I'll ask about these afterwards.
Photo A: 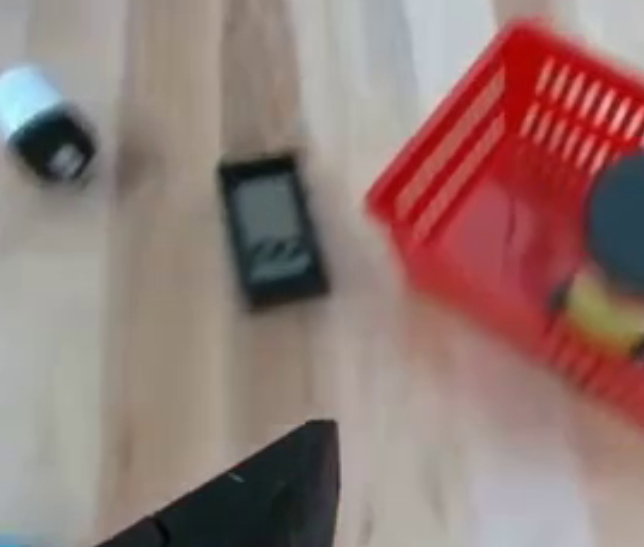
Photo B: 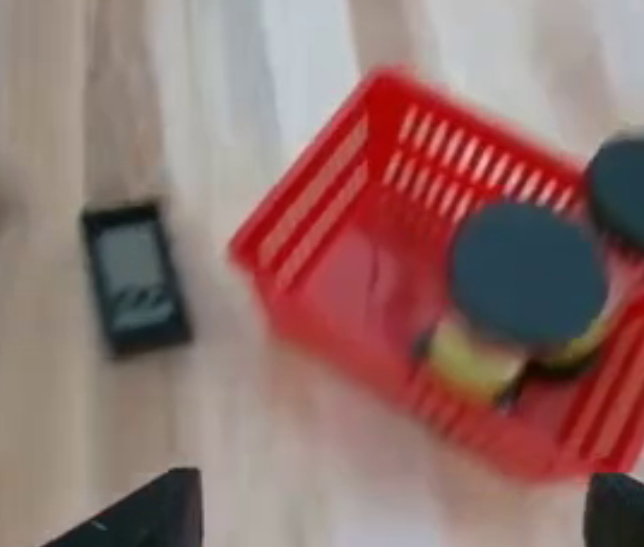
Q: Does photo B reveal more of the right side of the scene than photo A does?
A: yes
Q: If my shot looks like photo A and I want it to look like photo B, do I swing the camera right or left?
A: right
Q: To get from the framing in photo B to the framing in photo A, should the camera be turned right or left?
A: left
